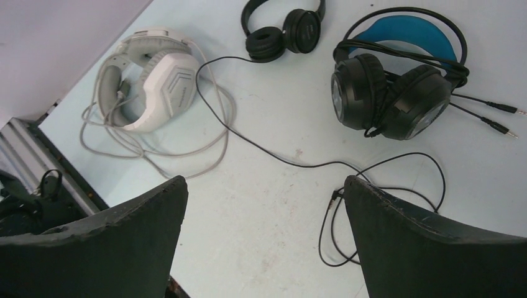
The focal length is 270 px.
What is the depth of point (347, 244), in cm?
36.2
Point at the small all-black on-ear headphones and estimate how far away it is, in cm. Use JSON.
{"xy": [268, 41], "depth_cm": 44.2}
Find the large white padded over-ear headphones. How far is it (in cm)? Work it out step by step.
Position in the image: (156, 49)
Endpoints: (122, 40), (170, 118)
Apparent size = √((170 − 122)² + (118 − 40)²) = 92 px
True size ≈ 16.6 cm
Distance = focal length × true size / apparent size = 270 × 16.6 / 92 = 48.7 cm
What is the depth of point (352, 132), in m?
0.409
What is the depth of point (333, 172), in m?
0.397
